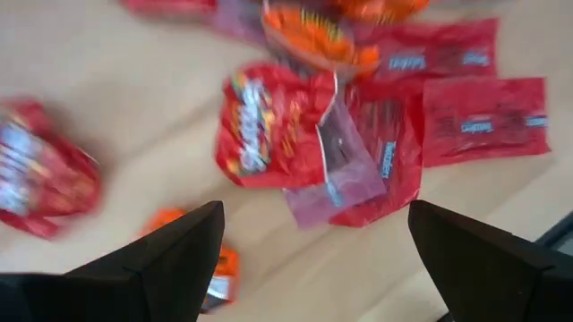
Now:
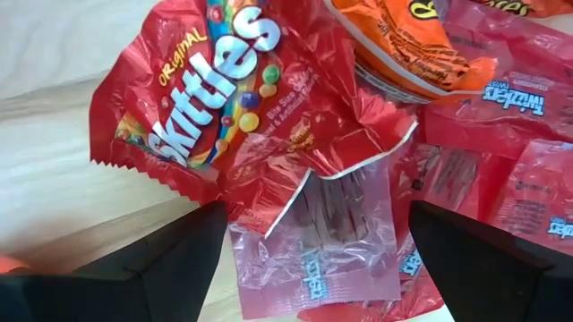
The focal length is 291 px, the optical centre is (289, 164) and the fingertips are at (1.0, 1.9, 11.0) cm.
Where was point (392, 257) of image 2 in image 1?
[374, 170]
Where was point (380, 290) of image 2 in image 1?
[373, 191]
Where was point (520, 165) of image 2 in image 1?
[425, 98]
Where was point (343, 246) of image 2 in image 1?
[342, 170]
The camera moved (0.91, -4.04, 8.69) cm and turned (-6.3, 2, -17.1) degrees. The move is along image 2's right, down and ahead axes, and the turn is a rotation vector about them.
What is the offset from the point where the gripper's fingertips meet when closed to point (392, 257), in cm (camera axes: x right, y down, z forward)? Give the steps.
In image 1: (374, 170)
Lens distortion: small
Corrected for the turn = (374, 170) rotated by (6.3, -2, 17.1) degrees = (362, 162)
Disparity in y = 162 − 257 = -95 px
Pixels from centre = 162 − 164 = -2 px
Depth = (focal length × move down − pixels from centre × move ahead) ÷ disparity = (291 × (-4.04) − (-2) × 8.69) ÷ (-95) = (-1175.64 − (-17.38)) ÷ (-95) = -1158.26 ÷ (-95) = 12.2 cm
Right of the camera = (x − centre x) × depth ÷ focal length = (392 − 289) × 12.2 ÷ 291 = 4.3 cm
Down from the camera = (y − centre y) × depth ÷ focal length = (257 − 164) × 12.2 ÷ 291 = 3.9 cm
Offset = (right, down, depth) − fingertips = (4.3, 3.9, 12.2) − (1.0, 1.9, 11.0) = (3.3, 2.0, 1.2) cm
Would the fingertips close on that exact spot? no
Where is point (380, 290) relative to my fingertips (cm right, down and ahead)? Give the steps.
In image 1: (373, 191)
Lens distortion: small
Corrected for the turn = (373, 191) rotated by (6.3, -2, 17.1) degrees = (355, 181)
Disparity in y = 181 − 290 = -109 px
Pixels from centre = 181 − 164 = 17 px
Depth = (focal length × move down − pixels from centre × move ahead) ÷ disparity = (291 × (-4.04) − 17 × 8.69) ÷ (-109) = (-1175.64 − 147.73) ÷ (-109) = -1323.37 ÷ (-109) = 12.1 cm
Right of the camera = (x − centre x) × depth ÷ focal length = (380 − 289) × 12.1 ÷ 291 = 3.8 cm
Down from the camera = (y − centre y) × depth ÷ focal length = (290 − 164) × 12.1 ÷ 291 = 5.2 cm
Offset = (right, down, depth) − fingertips = (3.8, 5.2, 12.1) − (1.0, 1.9, 11.0) = (2.8, 3.3, 1.1) cm
Would the fingertips close on that exact spot? no
